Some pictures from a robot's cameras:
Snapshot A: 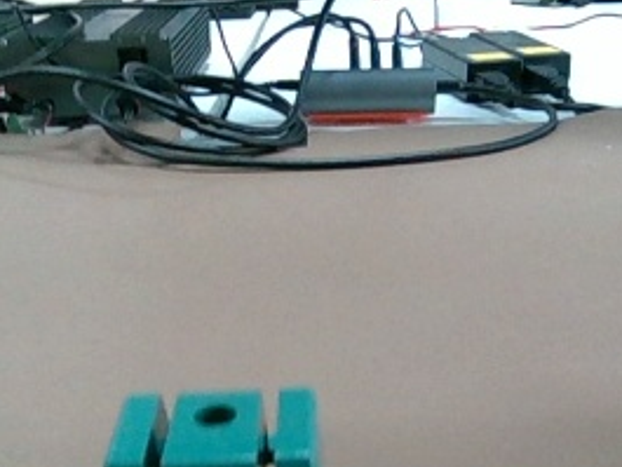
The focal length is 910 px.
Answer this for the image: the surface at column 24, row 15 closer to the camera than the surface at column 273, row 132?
no

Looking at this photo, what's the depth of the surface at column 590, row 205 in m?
The surface at column 590, row 205 has a depth from the camera of 0.447m.

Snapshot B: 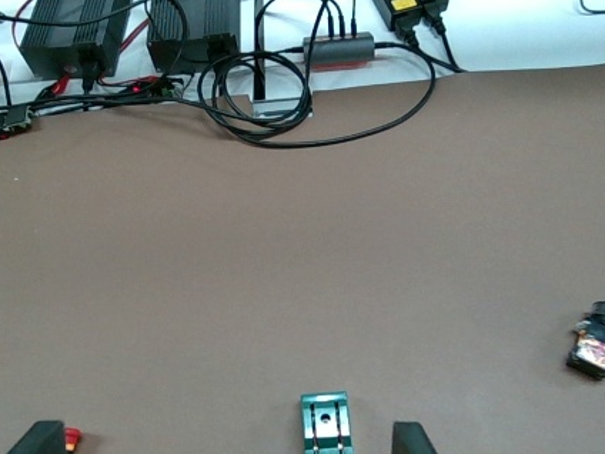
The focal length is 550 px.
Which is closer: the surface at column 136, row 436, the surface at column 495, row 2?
Between the surface at column 136, row 436 and the surface at column 495, row 2, the one more in the foreground is the surface at column 136, row 436.

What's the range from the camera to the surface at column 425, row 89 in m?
In this image, the depth of the surface at column 425, row 89 is roughly 0.720m.

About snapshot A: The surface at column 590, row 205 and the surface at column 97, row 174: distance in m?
The Euclidean distance from the surface at column 590, row 205 to the surface at column 97, row 174 measures 0.266m.

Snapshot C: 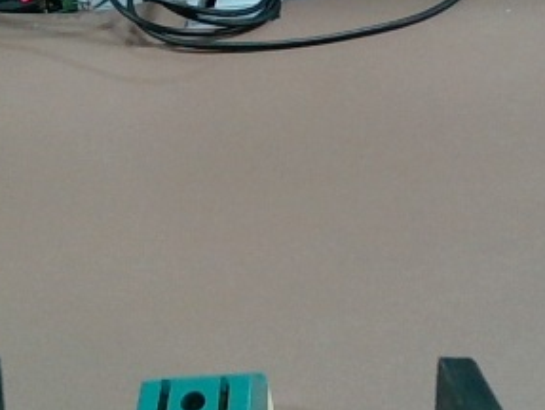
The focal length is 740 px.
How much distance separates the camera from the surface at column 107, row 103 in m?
Seen from the camera, the surface at column 107, row 103 lies at a depth of 0.517m.

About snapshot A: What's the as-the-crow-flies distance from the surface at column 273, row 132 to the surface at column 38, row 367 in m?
A string stretched from the surface at column 273, row 132 to the surface at column 38, row 367 would measure 0.281m.

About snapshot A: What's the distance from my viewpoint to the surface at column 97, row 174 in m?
The distance between the lens and the surface at column 97, row 174 is 0.520m.

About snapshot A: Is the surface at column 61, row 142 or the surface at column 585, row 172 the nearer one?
Between the surface at column 61, row 142 and the surface at column 585, row 172, the one closer to the camera is the surface at column 585, row 172.

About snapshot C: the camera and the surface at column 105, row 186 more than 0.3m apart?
yes

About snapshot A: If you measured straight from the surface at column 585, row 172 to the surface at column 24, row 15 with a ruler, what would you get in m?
The distance of the surface at column 585, row 172 from the surface at column 24, row 15 is about 0.402m.

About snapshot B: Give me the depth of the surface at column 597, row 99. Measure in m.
The camera sees the surface at column 597, row 99 at a depth of 0.695m.

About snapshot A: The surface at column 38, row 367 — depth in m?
Seen from the camera, the surface at column 38, row 367 lies at a depth of 0.311m.

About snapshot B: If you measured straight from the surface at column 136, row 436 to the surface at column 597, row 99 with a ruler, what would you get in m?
As the crow flies, the surface at column 136, row 436 to the surface at column 597, row 99 is 0.655m.

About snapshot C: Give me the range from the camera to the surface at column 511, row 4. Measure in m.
The z-distance from the camera to the surface at column 511, row 4 is 0.558m.

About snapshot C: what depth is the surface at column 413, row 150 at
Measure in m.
The camera sees the surface at column 413, row 150 at a depth of 0.437m.

